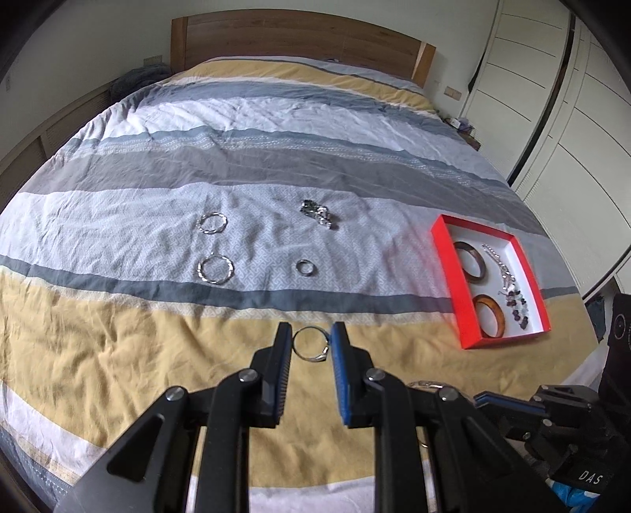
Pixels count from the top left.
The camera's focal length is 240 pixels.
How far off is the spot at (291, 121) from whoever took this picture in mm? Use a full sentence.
From the look of it, the spot at (291, 121) is 571 mm from the camera.
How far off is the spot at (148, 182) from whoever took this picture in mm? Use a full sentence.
From the look of it, the spot at (148, 182) is 330 mm from the camera.
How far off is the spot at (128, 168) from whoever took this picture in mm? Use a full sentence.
From the look of it, the spot at (128, 168) is 352 mm from the camera.
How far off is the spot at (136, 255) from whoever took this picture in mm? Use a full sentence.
From the look of it, the spot at (136, 255) is 243 mm from the camera.
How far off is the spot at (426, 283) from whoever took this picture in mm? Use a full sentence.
From the look of it, the spot at (426, 283) is 297 mm from the camera.
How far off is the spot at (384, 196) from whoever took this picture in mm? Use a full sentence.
From the look of it, the spot at (384, 196) is 394 mm from the camera.
